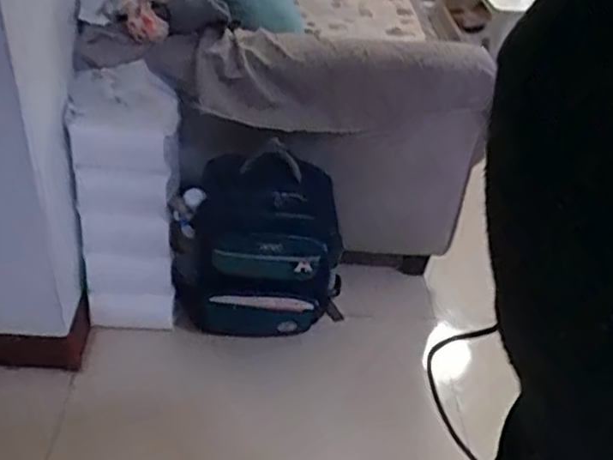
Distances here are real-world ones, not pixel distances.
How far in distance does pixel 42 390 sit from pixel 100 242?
33.5cm

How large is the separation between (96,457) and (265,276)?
1.566ft

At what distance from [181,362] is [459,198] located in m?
0.765

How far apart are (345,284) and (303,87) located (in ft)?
1.660

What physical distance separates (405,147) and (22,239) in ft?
2.861

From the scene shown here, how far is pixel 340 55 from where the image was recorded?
4.507 feet

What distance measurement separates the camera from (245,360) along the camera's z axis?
59.98 inches

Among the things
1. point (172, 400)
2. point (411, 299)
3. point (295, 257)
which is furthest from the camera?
point (411, 299)

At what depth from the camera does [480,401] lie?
3.899 ft

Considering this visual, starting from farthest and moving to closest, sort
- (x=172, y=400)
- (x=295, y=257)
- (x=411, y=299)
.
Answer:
(x=411, y=299) → (x=172, y=400) → (x=295, y=257)

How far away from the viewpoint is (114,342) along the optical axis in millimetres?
1460

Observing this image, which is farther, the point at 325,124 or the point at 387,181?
the point at 387,181

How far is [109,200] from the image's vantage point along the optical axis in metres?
1.372

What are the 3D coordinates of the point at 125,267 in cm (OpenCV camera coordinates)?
(-40.2, 8.3, 145.9)

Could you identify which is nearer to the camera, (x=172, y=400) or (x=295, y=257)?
(x=295, y=257)

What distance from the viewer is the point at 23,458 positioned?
1.373 meters

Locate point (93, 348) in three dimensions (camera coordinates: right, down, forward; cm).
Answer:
(-46.6, 26.1, 143.5)

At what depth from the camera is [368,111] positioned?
1.389 meters

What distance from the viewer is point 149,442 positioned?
4.389ft

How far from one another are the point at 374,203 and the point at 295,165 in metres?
0.320

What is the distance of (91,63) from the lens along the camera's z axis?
1286 mm

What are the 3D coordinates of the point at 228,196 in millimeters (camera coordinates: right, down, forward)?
(-155, -66, 1313)

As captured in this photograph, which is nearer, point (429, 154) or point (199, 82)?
point (199, 82)
